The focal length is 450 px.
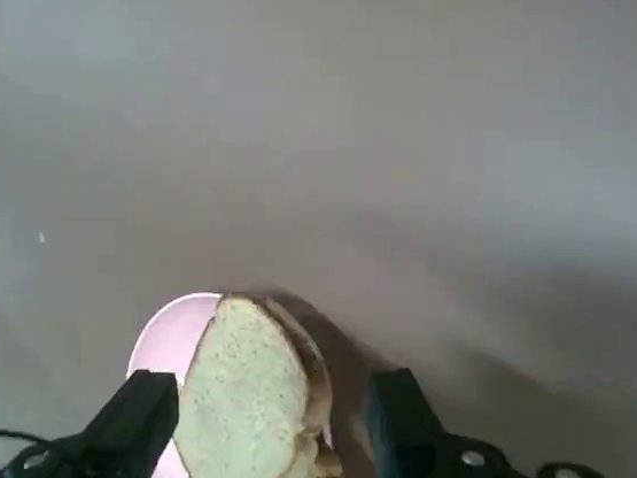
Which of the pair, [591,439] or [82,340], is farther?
[82,340]

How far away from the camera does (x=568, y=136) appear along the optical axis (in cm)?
23.0

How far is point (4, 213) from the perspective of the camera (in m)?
0.547

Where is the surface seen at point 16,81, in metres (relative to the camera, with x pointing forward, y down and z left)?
(0.540, -0.198, 0.378)

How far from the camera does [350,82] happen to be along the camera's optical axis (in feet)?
0.974

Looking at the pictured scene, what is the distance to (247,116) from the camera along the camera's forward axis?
0.342 metres

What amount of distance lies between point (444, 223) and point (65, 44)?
46.7cm

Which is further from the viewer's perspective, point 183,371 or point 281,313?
point 183,371

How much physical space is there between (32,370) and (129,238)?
0.762 feet

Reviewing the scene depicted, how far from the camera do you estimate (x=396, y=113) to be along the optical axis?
27.9 cm

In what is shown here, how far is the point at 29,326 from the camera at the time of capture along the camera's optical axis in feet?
1.654

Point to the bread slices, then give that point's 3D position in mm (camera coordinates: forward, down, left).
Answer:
(243, 413), at (267, 106, 45)

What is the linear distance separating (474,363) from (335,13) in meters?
0.243

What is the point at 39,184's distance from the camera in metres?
0.504

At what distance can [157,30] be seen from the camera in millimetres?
402

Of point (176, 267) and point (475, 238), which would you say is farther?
point (176, 267)

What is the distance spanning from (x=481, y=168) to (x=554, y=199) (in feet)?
0.135

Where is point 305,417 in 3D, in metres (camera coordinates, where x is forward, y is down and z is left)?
(0.238, 0.096, 0.007)
